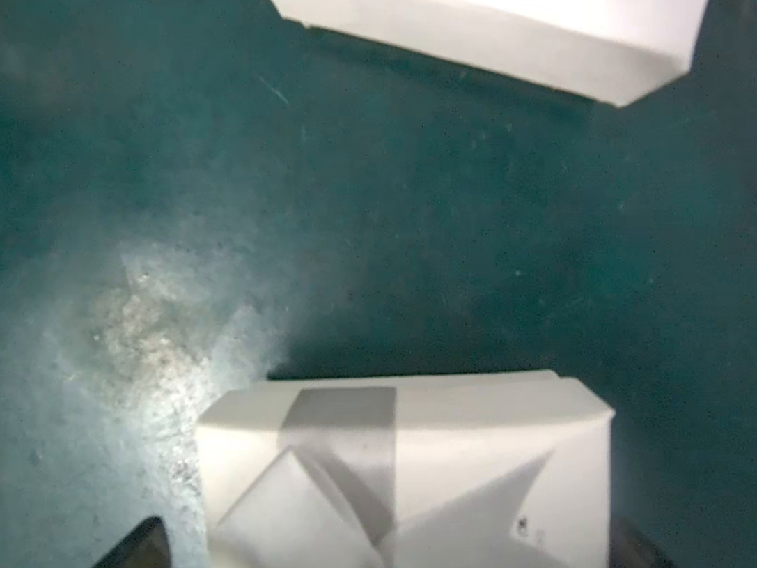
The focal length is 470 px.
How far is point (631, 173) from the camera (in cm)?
11.2
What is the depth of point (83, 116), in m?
0.119
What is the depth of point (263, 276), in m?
0.119
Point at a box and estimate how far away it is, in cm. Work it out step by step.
Location: (427, 449)
Edges: (209, 539), (607, 539)
Size in the image = 607 - 209 = 398 px
Actual size ≈ 6.6 cm
Depth = focal length · actual size / size in the image = 470 · 6.6 / 398 = 7.8 cm
